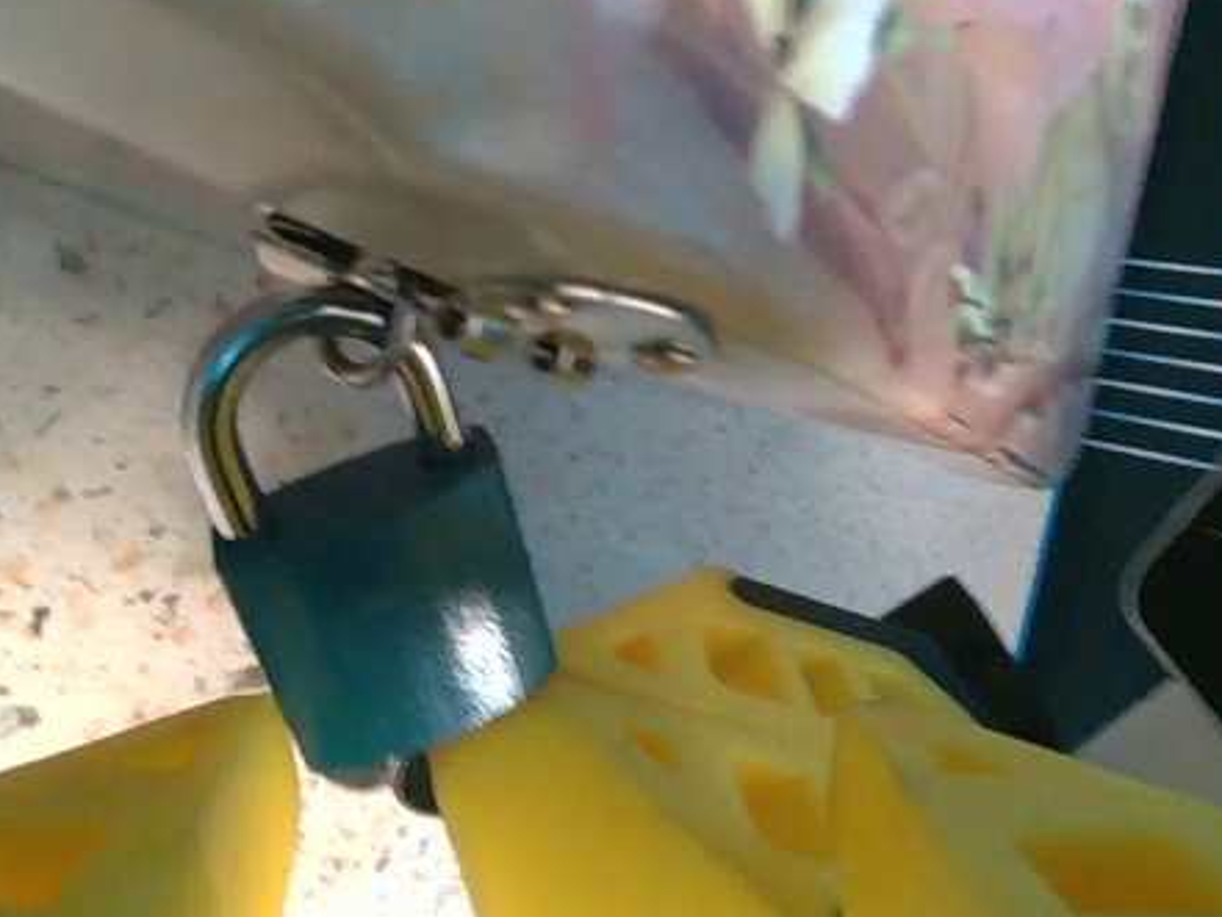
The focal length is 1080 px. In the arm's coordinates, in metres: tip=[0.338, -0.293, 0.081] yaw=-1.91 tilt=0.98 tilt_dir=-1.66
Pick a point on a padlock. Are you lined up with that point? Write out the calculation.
Padlock: pixel (389, 591)
Where the gripper would land, going straight down: (110, 556)
Gap right in the image: about -0.010 m (as if seen from straight overhead; perspective puts the point's pixel right of the landing spot)
Gap up in the image: about 0.018 m (as if seen from straight overhead; perspective puts the point's pixel below the landing spot)
Image right, in the arm's axes = (cos(yaw), sin(yaw)) = (cos(-1.91), sin(-1.91)) = (-0.333, -0.943)
Image up, in the arm's axes = (-sin(yaw), cos(yaw)) = (0.943, -0.333)
Move = gap right * image right + gap up * image up = -0.010 * (-0.333, -0.943) + 0.018 * (0.943, -0.333) = (0.020, 0.003) m
Target = tip + move = (0.338, -0.293) + (0.020, 0.003) = (0.358, -0.290) m
Distance to move = sqrt(0.020^2 + 0.003^2) = 0.02022 m
Lined up (within 0.02 m)? 0.02022 >= 0.02, so no
